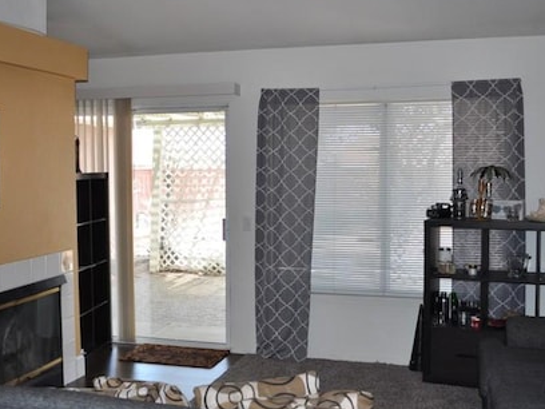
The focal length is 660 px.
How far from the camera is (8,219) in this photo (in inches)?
153

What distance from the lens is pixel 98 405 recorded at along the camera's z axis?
2.02m

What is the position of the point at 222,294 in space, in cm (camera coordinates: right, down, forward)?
(-45, 81, 590)

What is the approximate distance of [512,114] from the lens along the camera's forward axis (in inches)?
193

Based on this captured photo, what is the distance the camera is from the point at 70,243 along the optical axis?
4.50m

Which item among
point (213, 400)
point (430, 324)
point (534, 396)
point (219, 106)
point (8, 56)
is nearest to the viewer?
point (213, 400)

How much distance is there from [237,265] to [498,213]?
7.10 feet

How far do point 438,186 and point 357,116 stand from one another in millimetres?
850

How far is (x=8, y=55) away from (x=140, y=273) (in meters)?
2.80

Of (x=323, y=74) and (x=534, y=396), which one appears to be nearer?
(x=534, y=396)

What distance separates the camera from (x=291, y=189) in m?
5.36

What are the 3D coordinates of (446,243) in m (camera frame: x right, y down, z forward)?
(1.37, 0.31, 5.18)

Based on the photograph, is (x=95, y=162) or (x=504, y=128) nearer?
(x=504, y=128)

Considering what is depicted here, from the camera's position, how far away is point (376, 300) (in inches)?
211

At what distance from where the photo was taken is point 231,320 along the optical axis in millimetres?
5667

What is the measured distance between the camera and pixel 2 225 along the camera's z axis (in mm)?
3832

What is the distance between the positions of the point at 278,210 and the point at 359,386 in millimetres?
1539

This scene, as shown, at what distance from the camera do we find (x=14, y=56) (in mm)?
3702

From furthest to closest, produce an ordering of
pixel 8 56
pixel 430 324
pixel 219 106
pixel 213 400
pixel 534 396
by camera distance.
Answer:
pixel 219 106 > pixel 430 324 > pixel 8 56 > pixel 534 396 > pixel 213 400

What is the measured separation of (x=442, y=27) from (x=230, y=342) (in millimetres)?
3084

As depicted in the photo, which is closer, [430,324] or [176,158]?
[430,324]

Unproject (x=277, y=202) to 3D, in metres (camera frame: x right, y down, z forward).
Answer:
(0.04, -0.02, 5.40)

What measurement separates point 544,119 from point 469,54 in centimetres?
74
